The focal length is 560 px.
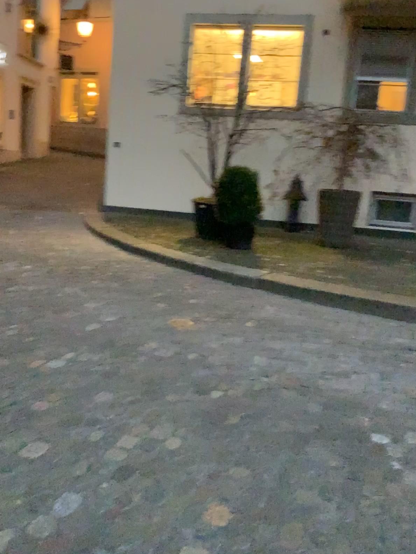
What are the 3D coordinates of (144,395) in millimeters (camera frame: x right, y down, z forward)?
(-326, 607, 2857)

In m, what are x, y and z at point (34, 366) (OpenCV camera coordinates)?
(-0.96, 0.50, 3.08)

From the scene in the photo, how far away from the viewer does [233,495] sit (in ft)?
6.86

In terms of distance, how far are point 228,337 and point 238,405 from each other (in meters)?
1.00

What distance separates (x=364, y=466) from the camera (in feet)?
7.80

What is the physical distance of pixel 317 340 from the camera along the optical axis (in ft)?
12.9

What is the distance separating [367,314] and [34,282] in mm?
2937

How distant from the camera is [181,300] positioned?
182 inches

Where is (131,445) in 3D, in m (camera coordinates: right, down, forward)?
(-0.33, 0.72, 2.38)

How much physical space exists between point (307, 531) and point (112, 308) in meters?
2.61

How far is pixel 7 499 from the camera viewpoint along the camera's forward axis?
1.96 m

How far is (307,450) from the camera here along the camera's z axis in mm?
2466

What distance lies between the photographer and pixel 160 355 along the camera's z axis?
3.38 metres

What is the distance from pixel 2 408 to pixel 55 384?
0.34m

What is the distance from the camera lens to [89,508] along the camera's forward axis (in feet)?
6.41

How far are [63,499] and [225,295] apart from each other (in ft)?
10.2

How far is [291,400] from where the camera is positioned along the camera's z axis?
116 inches
